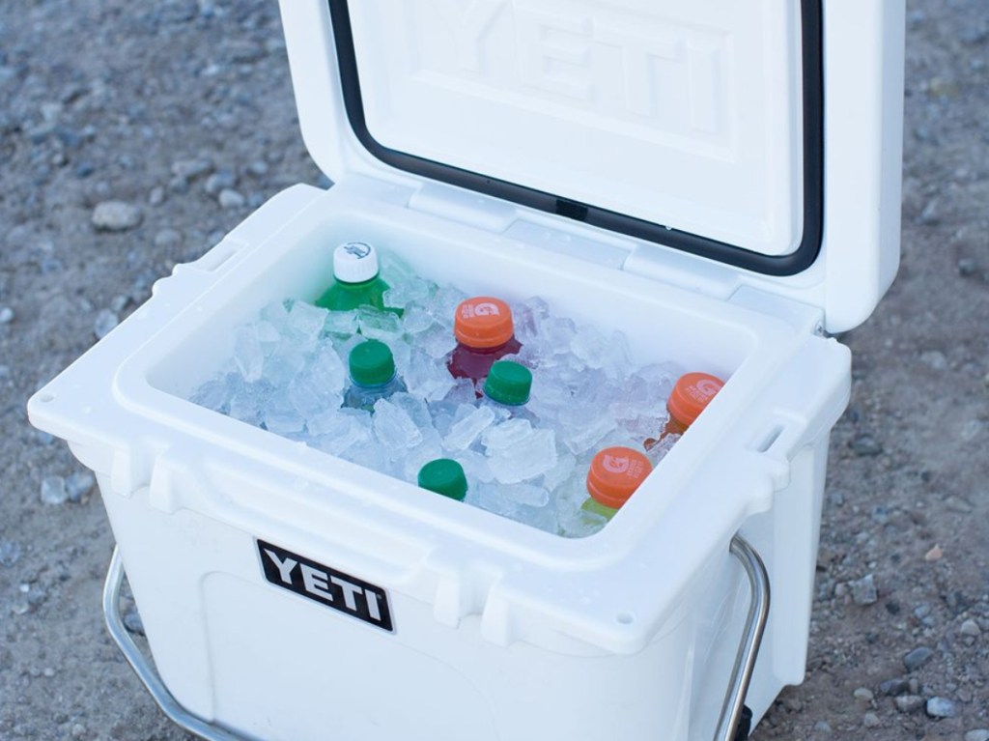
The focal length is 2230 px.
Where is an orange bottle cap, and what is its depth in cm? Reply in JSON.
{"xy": [616, 475], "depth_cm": 145.0}
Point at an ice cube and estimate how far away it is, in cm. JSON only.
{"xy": [525, 457], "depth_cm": 149.2}
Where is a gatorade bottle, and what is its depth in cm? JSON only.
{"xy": [481, 336], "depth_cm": 156.9}
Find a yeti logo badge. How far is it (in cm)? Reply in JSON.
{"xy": [325, 585], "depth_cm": 145.8}
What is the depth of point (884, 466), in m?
2.006
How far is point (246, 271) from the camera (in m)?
1.606
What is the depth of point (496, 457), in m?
1.495
